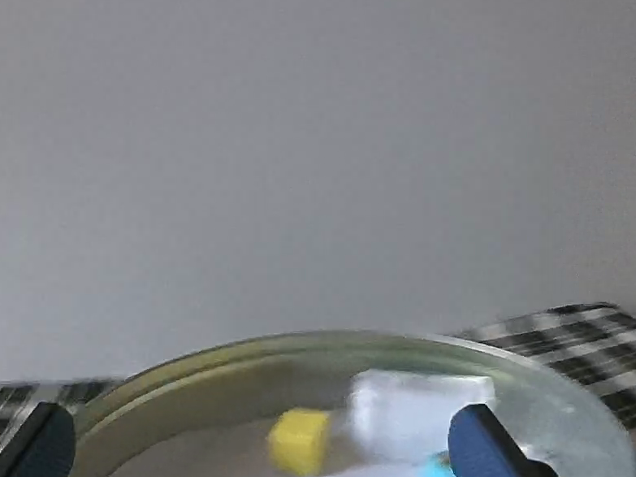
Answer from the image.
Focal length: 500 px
The estimated width of the yellow studded toy brick is 34mm.
